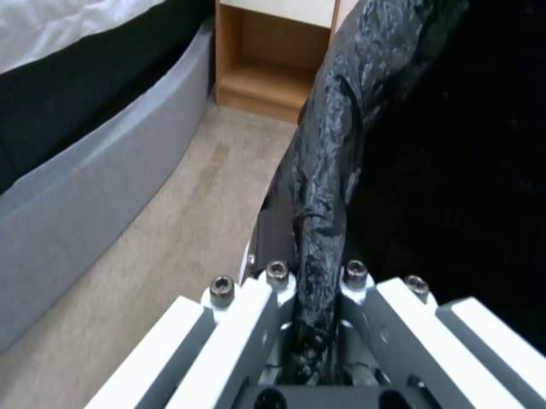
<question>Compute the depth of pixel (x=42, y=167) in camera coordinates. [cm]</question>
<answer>Roughly 46.5 centimetres.</answer>
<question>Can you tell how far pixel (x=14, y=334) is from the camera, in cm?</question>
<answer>Roughly 46.2 centimetres.</answer>
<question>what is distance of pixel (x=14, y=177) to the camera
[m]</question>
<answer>Roughly 0.427 metres.</answer>
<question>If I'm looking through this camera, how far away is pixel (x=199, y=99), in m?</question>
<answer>Roughly 0.926 metres.</answer>
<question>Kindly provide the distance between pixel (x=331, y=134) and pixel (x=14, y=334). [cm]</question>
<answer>Roughly 60.5 centimetres.</answer>
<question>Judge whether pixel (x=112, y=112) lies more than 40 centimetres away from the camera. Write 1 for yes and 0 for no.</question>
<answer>1</answer>
